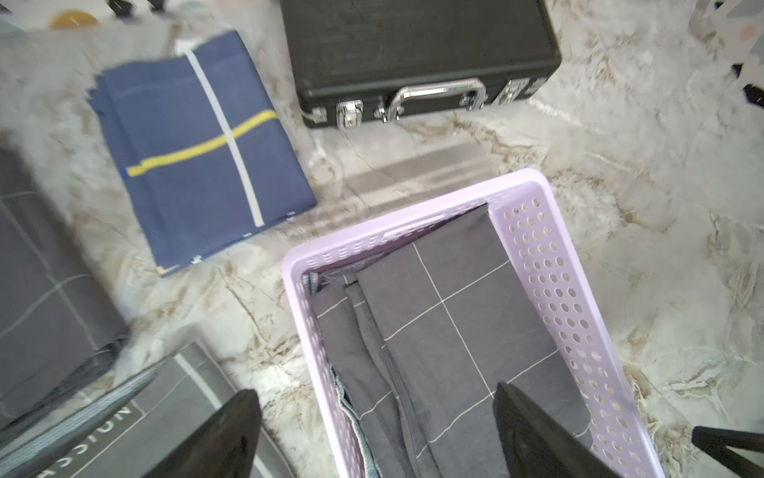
how far r the fingers from the grey cloth at (444, 317) approx. 17.5 cm
Check the distance from my fingertips to the navy cloth at (149, 102). approx. 36.2 cm
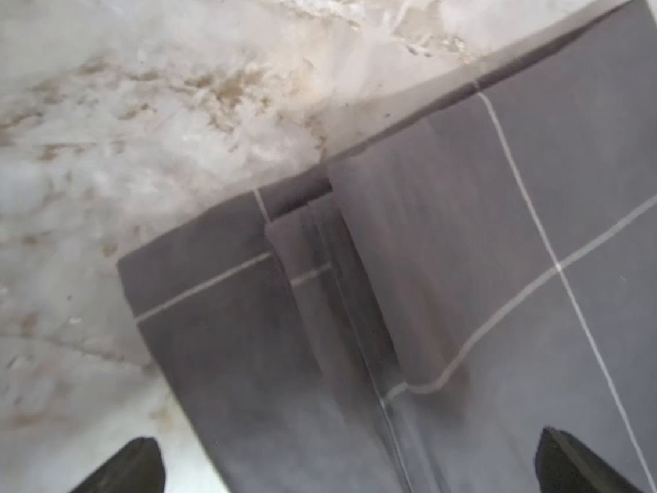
how far r the fingers from the grey cloth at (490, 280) approx. 6.9 cm
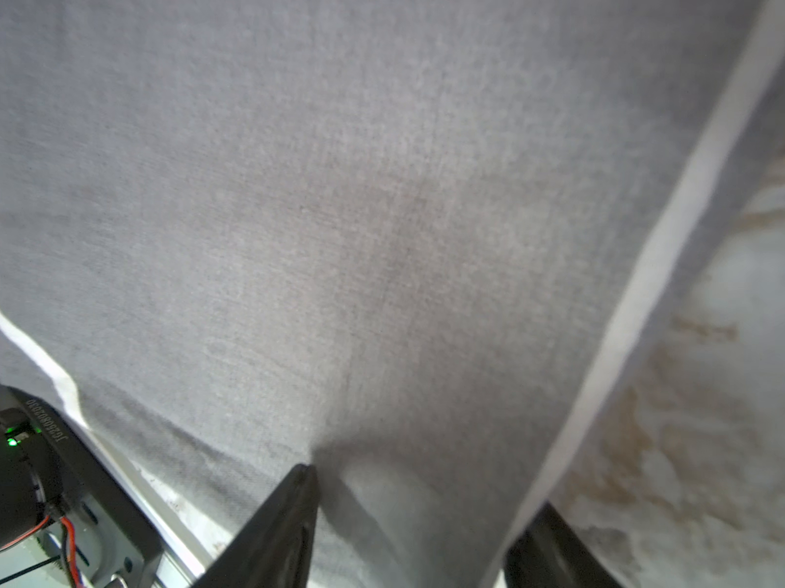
how far r the fingers from the grey cloth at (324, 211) approx. 7.4 cm
